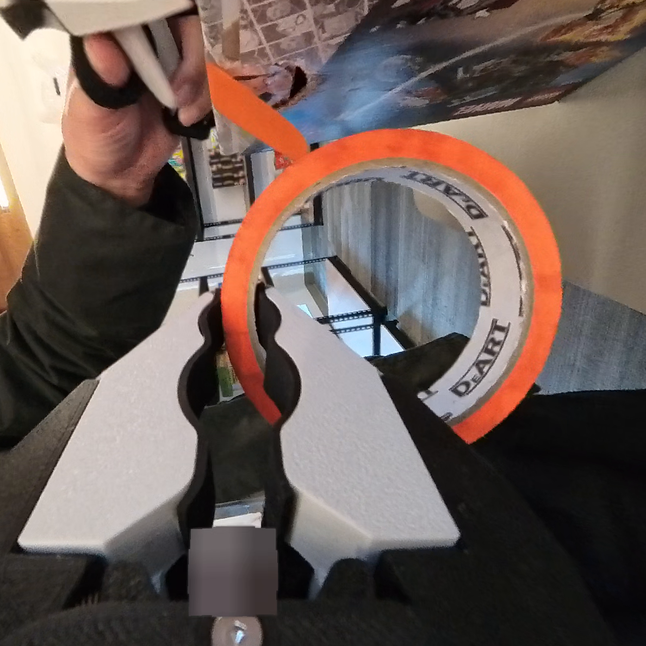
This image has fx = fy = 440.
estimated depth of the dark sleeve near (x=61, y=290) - 28.7cm
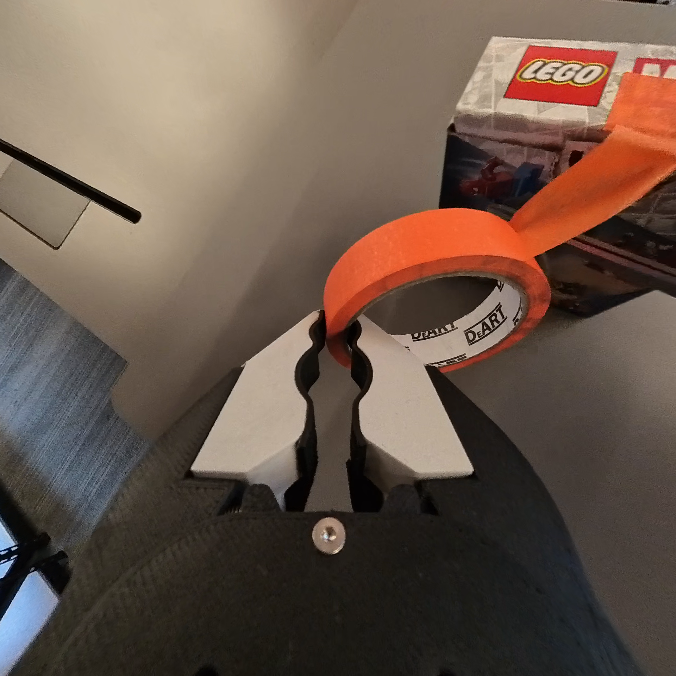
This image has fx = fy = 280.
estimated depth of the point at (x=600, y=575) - 18.2cm
